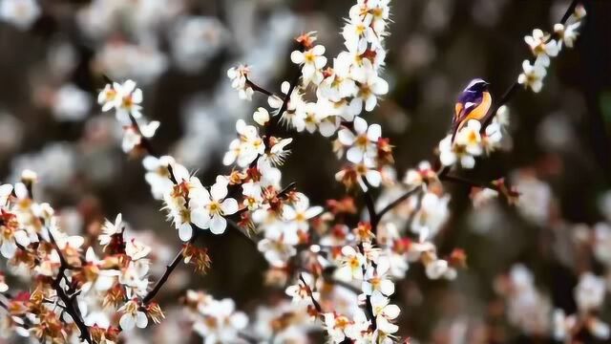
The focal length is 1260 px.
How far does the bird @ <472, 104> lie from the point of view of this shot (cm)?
138.1cm
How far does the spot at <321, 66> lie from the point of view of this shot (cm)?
135.8cm
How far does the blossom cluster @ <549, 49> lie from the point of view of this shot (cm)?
145.9cm
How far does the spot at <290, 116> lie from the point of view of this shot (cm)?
139.9cm
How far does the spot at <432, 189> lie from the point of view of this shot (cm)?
158.8cm
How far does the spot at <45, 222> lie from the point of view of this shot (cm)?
131.7cm
